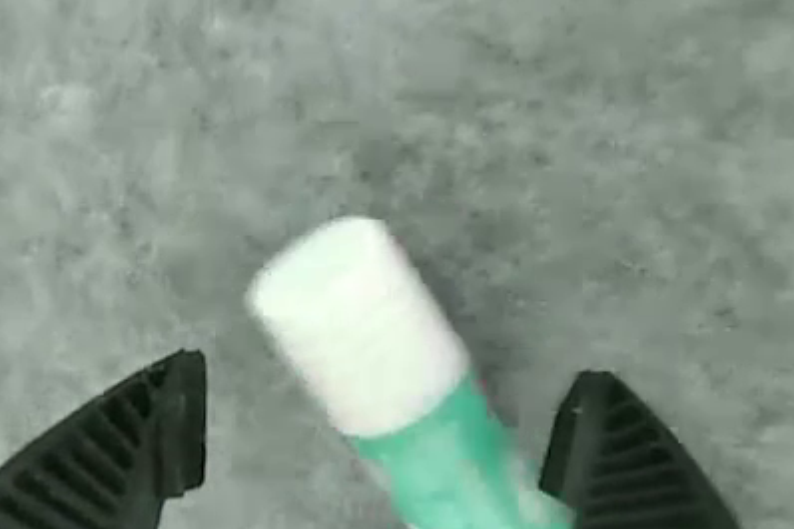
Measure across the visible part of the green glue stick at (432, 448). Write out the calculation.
Real size ≈ 1.7 cm
Endpoints: (383, 485), (489, 407)
Size in pixels = √((489 - 383)² + (485 - 407)²) = 132 px
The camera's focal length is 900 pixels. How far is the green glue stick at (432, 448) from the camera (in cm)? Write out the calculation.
Depth = focal length × real size / size in pixels = 900 × 1.7 / 132 = 11.6 cm
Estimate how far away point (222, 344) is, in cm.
12.4
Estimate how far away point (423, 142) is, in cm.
11.5
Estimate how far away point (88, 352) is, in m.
0.124
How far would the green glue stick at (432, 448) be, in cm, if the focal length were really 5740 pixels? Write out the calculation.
Depth = focal length × real size / size in pixels = 5740 × 1.7 / 132 = 73.9 cm
